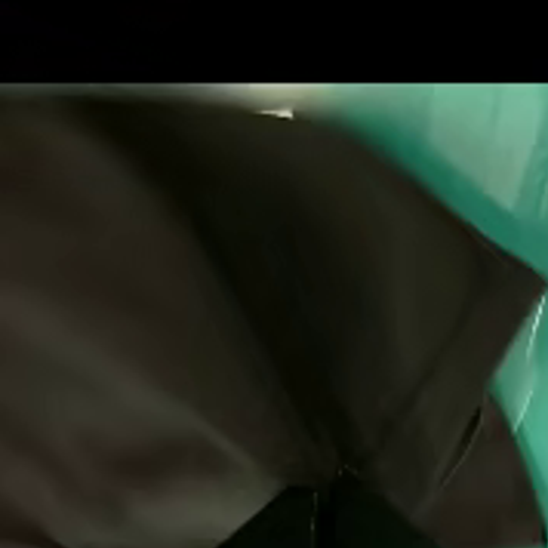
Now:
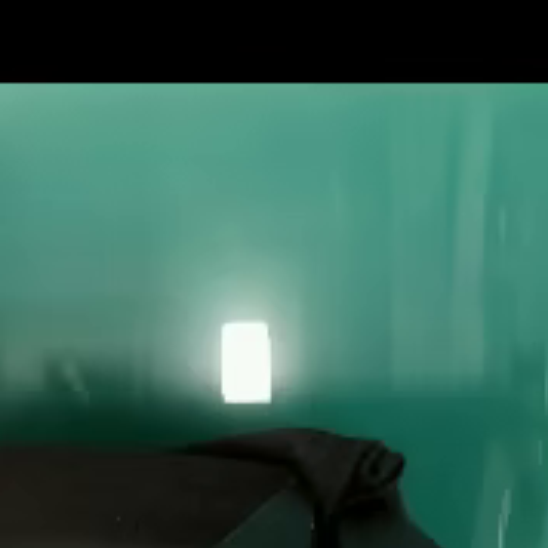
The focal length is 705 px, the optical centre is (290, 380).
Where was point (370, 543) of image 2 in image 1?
on the gripper
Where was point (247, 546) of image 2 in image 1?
on the gripper
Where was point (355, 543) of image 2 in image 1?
on the gripper
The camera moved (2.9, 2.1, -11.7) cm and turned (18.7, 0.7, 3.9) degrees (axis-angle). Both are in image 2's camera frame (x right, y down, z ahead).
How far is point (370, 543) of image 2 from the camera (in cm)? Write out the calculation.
In image 1: it moves with the camera, so can't triangulate
Depth ≈ 12.5 cm
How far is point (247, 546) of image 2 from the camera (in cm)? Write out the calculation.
In image 1: it moves with the camera, so can't triangulate
Depth ≈ 12.2 cm
